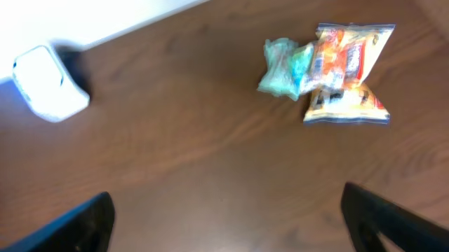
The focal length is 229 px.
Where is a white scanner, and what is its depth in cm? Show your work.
Position in the image: (48, 83)
Opposite edges: (26, 101), (67, 70)
Apparent size = √((67 − 26)² + (101 − 70)²) = 51 px
Real size ≈ 9.9 cm
Distance from the camera = focal length × real size ÷ apparent size = 229 × 9.9 ÷ 51 = 44.5 cm
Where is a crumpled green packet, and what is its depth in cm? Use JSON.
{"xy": [283, 66], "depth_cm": 44.6}
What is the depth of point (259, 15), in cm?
52.4
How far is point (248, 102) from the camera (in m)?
0.471
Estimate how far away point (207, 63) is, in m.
0.504
